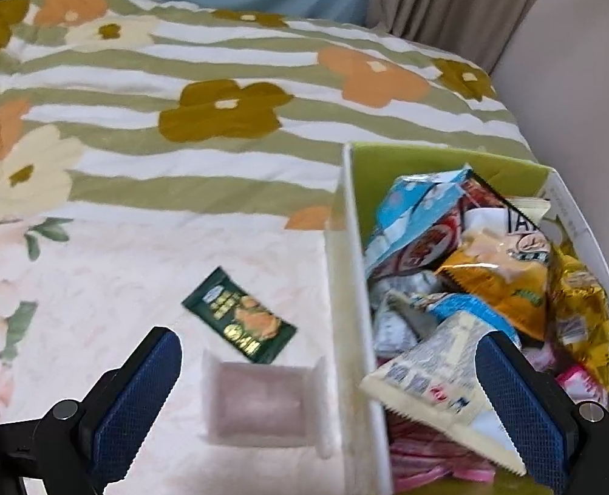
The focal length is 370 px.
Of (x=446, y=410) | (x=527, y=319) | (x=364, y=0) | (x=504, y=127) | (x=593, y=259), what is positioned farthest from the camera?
(x=364, y=0)

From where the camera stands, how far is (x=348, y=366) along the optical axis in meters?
0.265

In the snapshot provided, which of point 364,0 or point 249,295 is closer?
point 249,295

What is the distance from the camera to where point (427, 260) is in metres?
0.278

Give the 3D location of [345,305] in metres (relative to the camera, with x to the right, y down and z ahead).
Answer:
(0.031, 0.044, 0.279)

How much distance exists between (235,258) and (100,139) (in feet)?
1.635

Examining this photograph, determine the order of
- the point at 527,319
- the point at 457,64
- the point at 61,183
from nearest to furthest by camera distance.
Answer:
1. the point at 527,319
2. the point at 61,183
3. the point at 457,64

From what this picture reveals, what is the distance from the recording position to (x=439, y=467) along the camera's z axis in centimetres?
23.2

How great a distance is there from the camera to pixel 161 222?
1.906 feet

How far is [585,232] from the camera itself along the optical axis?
29.5 centimetres

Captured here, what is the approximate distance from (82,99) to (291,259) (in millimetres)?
680

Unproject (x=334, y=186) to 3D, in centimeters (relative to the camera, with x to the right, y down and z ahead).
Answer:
(5.4, -11.2, 67.5)

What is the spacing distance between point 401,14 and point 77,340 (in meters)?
1.319

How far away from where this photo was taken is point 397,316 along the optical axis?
11.08 inches

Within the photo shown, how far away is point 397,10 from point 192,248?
117.2 cm

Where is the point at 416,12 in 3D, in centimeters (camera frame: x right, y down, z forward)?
(38.4, -83.1, 109.0)

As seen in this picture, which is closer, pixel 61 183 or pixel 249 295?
pixel 249 295

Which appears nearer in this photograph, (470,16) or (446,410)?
(446,410)

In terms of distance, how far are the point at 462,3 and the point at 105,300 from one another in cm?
144.0

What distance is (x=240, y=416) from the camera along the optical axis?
0.883 ft

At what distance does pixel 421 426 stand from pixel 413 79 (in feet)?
2.888

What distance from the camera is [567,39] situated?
2.637 feet

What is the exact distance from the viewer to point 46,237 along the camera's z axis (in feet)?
1.123
